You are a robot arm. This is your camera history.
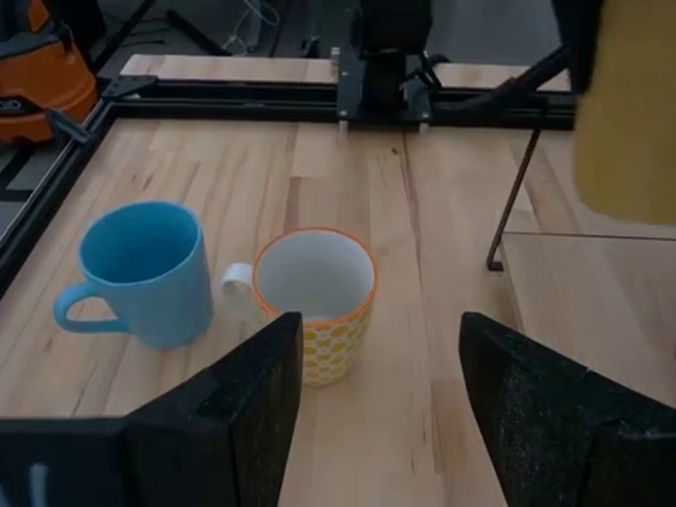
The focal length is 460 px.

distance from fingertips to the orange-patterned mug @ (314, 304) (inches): 9
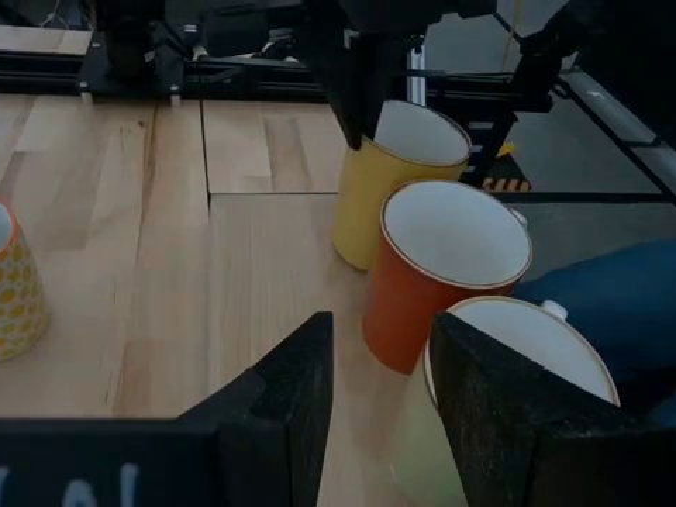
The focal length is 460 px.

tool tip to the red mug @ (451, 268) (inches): 6
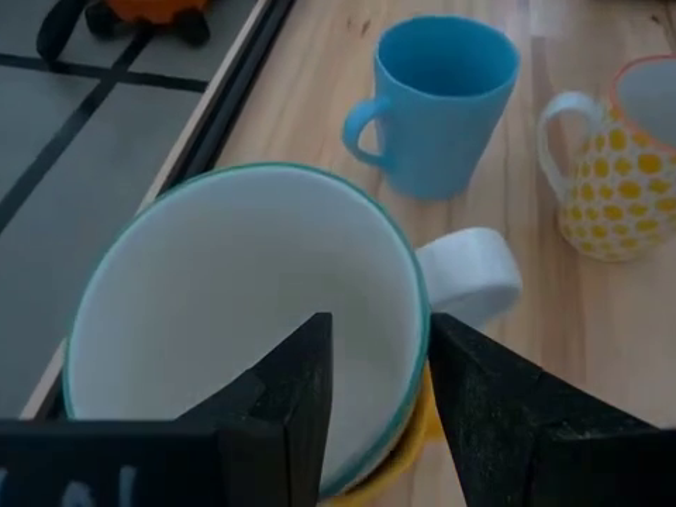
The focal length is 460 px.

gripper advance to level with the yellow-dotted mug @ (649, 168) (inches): 5
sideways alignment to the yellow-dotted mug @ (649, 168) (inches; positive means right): 6
